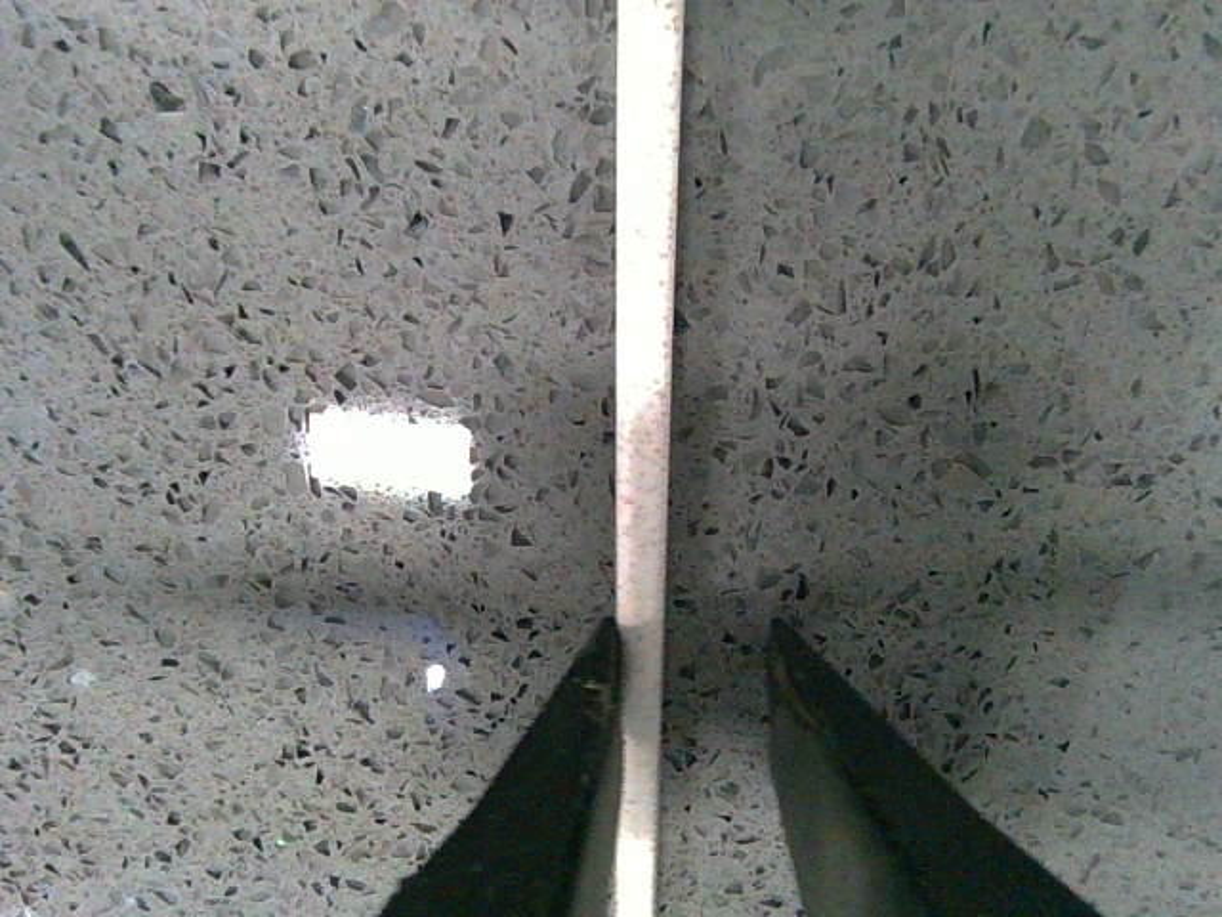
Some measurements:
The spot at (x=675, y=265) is 0.0 cm above the floor.
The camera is 9.2 cm above the floor.
